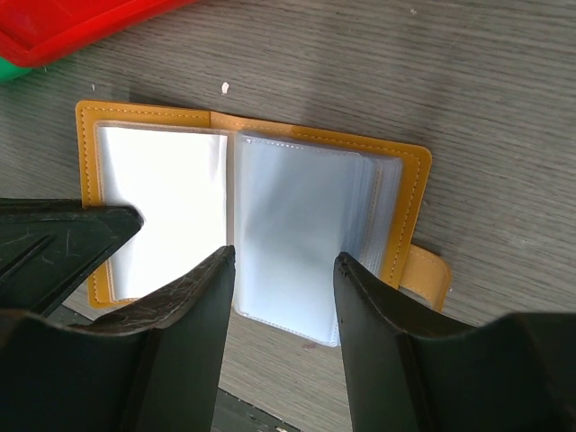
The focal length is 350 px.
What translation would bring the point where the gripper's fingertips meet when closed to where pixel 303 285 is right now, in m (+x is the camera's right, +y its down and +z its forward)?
(0.009, 0.014, 0.013)

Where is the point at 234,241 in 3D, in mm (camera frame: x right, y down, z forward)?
(-27, 13, 174)

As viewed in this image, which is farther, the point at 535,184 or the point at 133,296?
the point at 133,296

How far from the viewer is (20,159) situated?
0.747ft

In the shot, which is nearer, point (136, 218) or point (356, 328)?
point (356, 328)

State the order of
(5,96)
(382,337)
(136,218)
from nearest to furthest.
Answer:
(382,337), (136,218), (5,96)

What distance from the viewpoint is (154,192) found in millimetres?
168

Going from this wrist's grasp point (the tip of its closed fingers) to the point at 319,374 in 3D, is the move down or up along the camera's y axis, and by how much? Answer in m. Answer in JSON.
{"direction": "down", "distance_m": 0.072}

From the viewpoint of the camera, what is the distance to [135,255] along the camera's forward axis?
0.591 ft

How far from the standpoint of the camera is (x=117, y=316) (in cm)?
7.7

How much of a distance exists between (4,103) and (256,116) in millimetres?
173

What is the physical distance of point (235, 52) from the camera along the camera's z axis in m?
0.150

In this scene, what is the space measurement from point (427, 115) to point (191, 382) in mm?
118

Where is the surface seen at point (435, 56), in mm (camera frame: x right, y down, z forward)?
(51, -56, 123)

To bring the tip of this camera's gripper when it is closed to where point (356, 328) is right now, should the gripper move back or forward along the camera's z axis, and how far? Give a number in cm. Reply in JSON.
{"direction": "back", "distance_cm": 4.9}

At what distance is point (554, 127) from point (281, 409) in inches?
8.08

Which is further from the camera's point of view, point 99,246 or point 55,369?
point 99,246

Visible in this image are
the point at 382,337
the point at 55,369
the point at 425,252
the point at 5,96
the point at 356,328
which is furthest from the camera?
the point at 5,96

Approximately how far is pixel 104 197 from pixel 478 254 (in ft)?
0.549

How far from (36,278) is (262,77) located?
131 mm

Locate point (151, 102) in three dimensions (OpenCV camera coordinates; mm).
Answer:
(-69, -56, 174)

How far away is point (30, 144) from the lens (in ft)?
0.719

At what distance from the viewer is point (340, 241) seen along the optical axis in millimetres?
148

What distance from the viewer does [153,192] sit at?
168 millimetres

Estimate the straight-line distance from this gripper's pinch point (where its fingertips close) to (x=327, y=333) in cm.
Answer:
4.7

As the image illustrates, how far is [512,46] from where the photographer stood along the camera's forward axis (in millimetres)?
114

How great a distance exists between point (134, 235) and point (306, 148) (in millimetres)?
98
